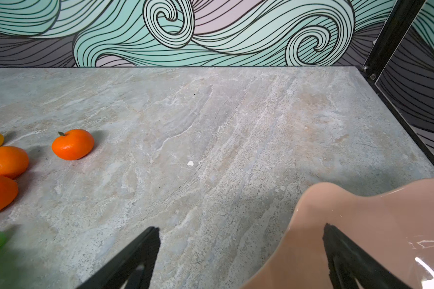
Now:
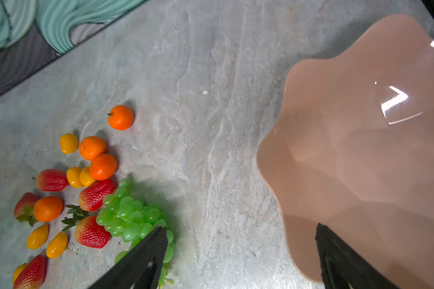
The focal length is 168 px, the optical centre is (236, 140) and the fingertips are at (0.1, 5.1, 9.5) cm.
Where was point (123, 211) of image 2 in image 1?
out of view
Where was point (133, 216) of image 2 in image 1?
out of view
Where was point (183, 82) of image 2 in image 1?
[172, 141]
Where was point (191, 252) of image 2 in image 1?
out of view
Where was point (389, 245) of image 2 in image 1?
out of view
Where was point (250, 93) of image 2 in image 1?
[243, 189]
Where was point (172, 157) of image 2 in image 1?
[95, 229]
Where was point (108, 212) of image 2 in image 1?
out of view
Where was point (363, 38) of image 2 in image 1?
[403, 190]
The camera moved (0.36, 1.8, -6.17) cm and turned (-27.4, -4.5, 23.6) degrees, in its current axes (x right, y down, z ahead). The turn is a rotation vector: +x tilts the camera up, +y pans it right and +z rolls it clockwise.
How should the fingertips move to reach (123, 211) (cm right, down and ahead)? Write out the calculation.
In image 1: out of view, so can't triangulate
Estimated depth ≈ 23.6 cm
Right of the camera ≈ -16.1 cm
Down from the camera ≈ 9.3 cm
From the fingertips = (right, down, depth) − fingertips = (-16.1, 9.3, 23.6) − (0.1, 5.1, 9.5) = (-16.2, 4.2, 14.1) cm
Between the fingers? no
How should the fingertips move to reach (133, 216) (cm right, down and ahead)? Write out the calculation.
In image 1: out of view, so can't triangulate
Estimated depth ≈ 23.0 cm
Right of the camera ≈ -14.3 cm
Down from the camera ≈ 9.8 cm
From the fingertips = (right, down, depth) − fingertips = (-14.3, 9.8, 23.0) − (0.1, 5.1, 9.5) = (-14.4, 4.7, 13.5) cm
Between the fingers? no
